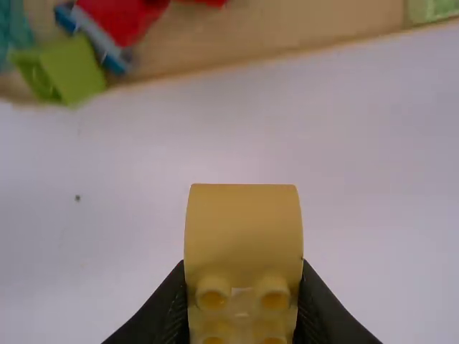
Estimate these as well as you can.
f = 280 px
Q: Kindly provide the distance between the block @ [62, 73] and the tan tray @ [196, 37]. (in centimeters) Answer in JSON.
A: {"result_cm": 8.3}
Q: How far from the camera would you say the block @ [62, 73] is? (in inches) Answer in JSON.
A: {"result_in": 6.1}
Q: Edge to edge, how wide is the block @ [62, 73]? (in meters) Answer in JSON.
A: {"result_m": 0.041}
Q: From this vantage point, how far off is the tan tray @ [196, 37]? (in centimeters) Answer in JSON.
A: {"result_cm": 18.2}
